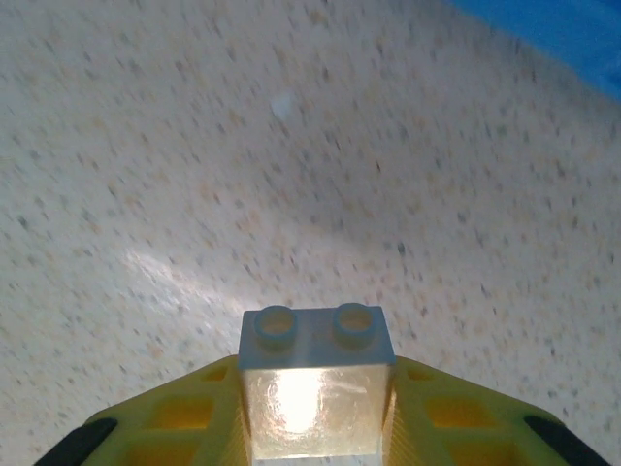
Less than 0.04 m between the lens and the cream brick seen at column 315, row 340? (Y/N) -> N
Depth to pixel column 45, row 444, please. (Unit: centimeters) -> 18.3 cm
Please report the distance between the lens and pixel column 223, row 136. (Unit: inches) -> 5.7 in
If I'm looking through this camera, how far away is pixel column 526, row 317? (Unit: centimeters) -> 15.9 cm
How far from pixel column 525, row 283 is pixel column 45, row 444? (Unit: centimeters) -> 23.4 cm
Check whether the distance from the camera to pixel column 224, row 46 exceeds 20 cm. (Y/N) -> N
